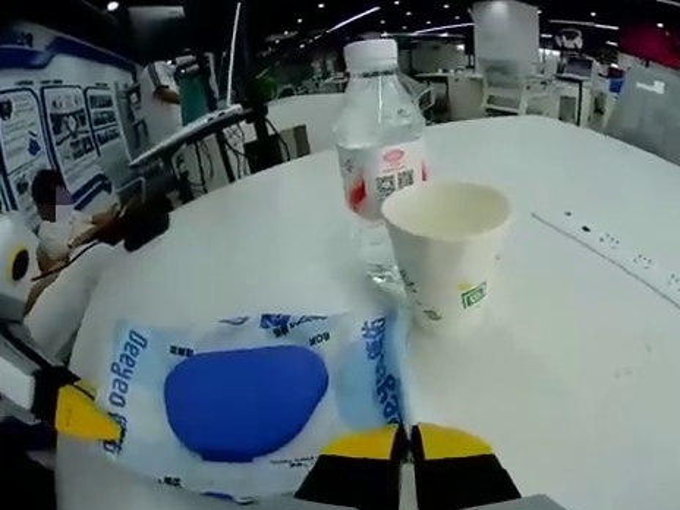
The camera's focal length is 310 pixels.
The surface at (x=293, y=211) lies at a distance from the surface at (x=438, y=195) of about 0.256 m.
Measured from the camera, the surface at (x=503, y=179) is 0.385 m away.
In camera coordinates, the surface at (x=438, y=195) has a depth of 0.188 m.
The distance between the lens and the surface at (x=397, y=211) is 0.181 m.
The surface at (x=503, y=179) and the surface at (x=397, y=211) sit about 0.291 m from each other.
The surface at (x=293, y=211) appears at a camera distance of 0.411 m.
